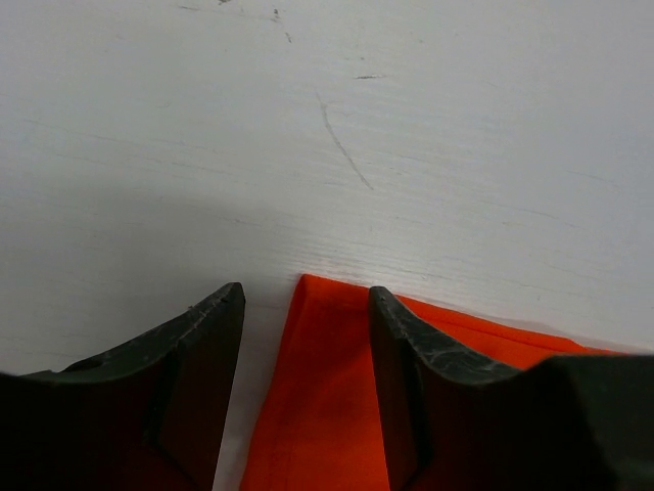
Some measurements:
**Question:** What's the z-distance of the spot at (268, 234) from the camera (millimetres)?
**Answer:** 156

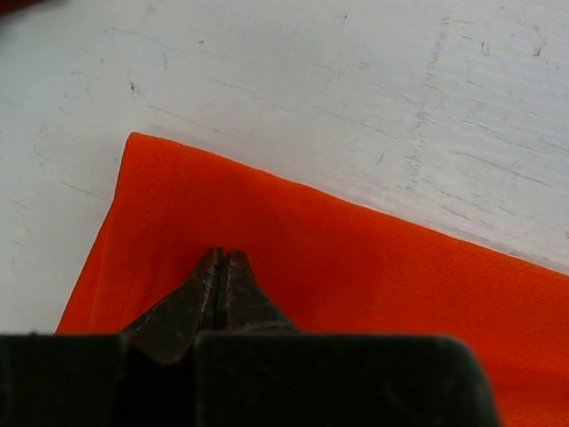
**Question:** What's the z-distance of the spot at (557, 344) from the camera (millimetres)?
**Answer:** 148

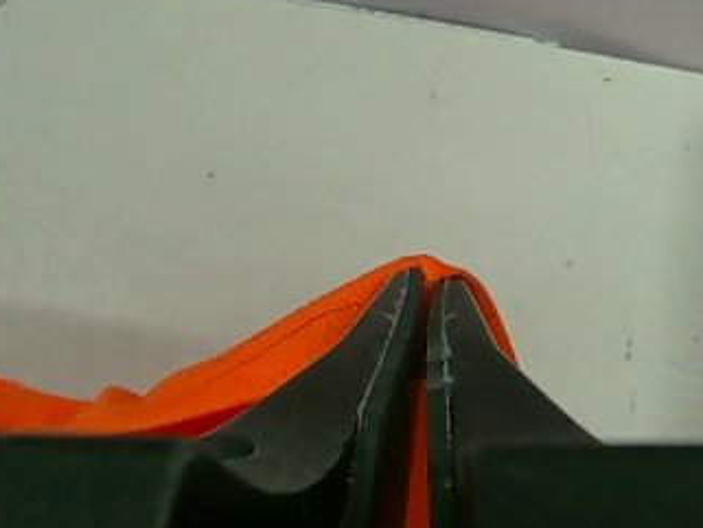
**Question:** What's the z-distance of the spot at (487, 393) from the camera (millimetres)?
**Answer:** 91

